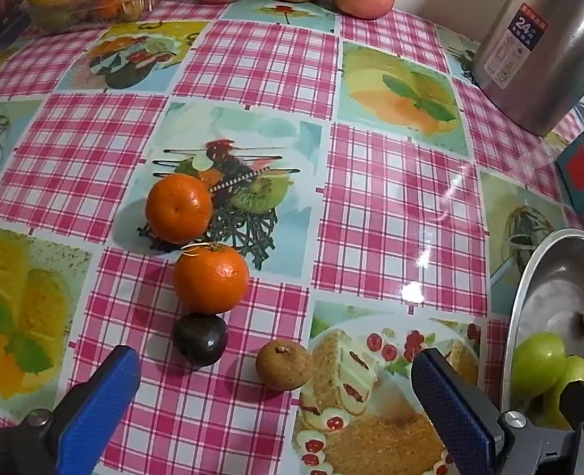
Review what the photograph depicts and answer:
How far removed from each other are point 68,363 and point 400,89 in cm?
31.3

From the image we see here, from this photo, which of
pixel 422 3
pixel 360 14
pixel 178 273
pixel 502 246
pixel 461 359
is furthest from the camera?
pixel 422 3

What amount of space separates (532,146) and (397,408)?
0.289 m

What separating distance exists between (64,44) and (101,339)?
31.0 centimetres

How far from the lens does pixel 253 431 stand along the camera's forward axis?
5.58 inches

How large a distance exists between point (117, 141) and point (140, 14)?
18.4cm

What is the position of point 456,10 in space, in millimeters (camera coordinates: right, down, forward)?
(219, -297, 310)

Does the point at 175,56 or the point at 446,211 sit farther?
the point at 175,56

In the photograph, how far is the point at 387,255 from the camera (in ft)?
0.621

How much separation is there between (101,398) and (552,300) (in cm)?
28.8

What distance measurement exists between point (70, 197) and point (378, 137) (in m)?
0.218

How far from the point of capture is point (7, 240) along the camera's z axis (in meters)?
0.158

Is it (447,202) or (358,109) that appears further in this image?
(358,109)

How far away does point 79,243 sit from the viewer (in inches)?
6.57

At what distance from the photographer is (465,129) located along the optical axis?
0.804 feet

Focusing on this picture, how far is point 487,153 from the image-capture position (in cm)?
23.8

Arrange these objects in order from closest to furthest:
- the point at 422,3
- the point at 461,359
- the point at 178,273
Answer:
the point at 178,273, the point at 461,359, the point at 422,3

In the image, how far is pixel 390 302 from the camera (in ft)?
0.584

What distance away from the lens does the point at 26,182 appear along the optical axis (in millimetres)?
177

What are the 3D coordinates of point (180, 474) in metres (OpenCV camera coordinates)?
(-0.055, 0.119, 0.126)

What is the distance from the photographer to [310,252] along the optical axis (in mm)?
184

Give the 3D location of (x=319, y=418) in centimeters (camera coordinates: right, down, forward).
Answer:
(1.5, 9.2, 14.9)

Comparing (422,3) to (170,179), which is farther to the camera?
(422,3)
